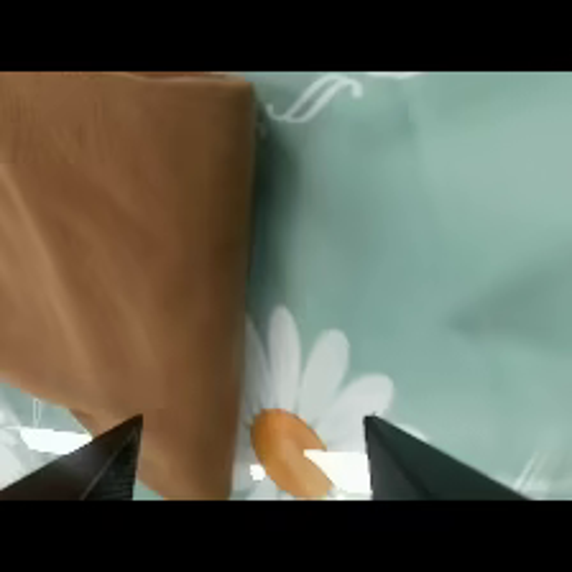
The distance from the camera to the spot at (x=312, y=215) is 19.3cm.
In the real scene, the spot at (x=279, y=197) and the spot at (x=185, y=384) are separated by 9.0cm, point to point.
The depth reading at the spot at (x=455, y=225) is 16.3cm.
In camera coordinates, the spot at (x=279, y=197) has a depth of 20.0cm.
